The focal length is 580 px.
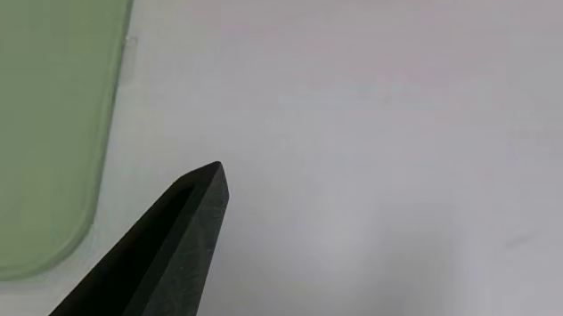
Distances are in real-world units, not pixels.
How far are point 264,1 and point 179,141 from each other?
3.90 inches

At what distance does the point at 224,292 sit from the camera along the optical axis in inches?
10.46

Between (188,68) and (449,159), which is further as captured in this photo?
(188,68)

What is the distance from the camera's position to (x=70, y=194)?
29.4cm

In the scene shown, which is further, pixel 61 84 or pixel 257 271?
pixel 61 84

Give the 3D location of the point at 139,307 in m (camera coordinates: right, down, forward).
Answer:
(-0.019, 0.021, 0.084)

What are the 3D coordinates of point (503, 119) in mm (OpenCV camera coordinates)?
(119, -21, 296)

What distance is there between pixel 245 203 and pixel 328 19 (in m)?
0.121

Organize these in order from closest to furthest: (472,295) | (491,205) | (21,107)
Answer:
(472,295)
(491,205)
(21,107)

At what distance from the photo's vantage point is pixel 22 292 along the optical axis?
0.275 meters

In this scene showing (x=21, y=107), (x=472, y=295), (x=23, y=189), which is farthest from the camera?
(x=21, y=107)

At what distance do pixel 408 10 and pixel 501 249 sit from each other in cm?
15.2

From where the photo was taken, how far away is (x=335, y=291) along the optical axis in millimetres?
261

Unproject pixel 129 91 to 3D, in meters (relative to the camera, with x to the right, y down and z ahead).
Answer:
(-0.075, -0.033, 0.322)

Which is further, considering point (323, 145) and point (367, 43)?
point (367, 43)

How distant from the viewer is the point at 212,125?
30.8cm

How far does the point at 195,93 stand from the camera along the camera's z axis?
1.042 ft

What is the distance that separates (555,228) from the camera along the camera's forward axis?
0.264 m

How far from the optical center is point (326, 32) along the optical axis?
0.332 m

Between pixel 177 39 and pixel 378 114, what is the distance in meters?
0.117

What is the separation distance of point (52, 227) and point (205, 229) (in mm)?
198

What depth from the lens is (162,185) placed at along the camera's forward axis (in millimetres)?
294

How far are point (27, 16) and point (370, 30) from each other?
0.603ft
